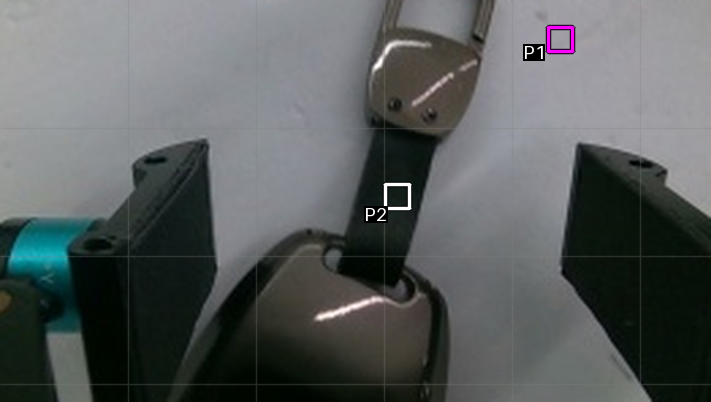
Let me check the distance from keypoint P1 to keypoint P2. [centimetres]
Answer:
Approximately 5.0 cm.
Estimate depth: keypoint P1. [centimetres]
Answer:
It's roughly 12.3 cm from the lens.
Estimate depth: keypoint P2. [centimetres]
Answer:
That's 10.9 cm.
